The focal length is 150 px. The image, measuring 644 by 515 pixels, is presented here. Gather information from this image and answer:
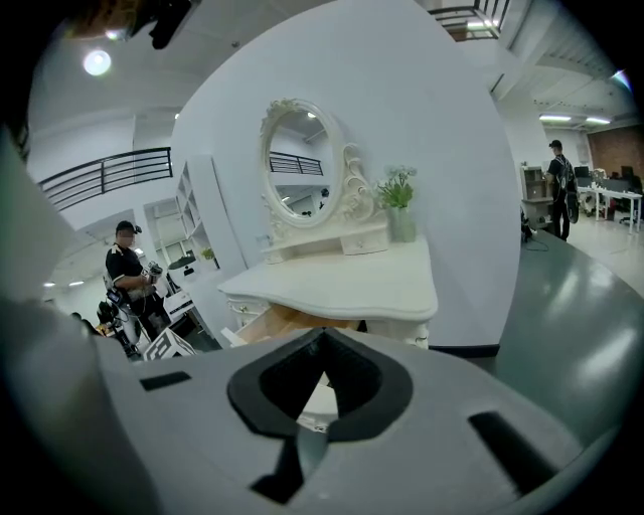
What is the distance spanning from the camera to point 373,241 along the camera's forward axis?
49.9 centimetres

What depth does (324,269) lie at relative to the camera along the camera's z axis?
0.513 m

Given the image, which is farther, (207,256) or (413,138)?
(207,256)

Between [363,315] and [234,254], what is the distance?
1.400 m

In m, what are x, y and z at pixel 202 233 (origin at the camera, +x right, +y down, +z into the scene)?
(-1.368, -0.216, 1.424)

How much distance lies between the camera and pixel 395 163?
0.497m

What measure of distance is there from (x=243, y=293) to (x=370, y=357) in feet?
1.962

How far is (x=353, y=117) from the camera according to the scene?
49.9cm

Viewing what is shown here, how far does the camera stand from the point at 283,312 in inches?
20.49

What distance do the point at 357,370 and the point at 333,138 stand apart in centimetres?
71.1

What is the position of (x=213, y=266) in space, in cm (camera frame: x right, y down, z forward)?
(-120.7, 14.2, 143.2)

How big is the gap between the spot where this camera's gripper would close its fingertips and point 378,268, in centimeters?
32.0

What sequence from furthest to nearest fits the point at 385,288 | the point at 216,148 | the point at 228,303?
1. the point at 216,148
2. the point at 228,303
3. the point at 385,288

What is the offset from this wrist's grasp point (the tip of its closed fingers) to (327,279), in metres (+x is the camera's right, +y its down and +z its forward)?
(0.015, 0.021, 0.317)

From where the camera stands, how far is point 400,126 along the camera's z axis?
1.419 feet

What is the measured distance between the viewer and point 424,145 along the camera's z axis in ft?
1.380

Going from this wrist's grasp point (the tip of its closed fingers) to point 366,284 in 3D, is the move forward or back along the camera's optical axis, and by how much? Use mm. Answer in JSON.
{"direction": "forward", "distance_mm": 223}

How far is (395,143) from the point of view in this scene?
46.8 centimetres

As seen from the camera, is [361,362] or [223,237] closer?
[361,362]

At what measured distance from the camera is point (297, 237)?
823 millimetres

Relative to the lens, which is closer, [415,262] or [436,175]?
[415,262]

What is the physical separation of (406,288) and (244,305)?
2.098ft

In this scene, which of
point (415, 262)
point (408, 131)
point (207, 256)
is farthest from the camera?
point (207, 256)

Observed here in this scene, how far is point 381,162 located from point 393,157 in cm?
5.1

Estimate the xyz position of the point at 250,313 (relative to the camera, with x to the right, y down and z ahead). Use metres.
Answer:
(-0.330, 0.268, 0.605)

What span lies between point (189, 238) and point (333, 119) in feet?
6.948

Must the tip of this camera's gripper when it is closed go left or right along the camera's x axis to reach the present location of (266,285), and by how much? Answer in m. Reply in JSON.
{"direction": "left", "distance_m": 0.209}
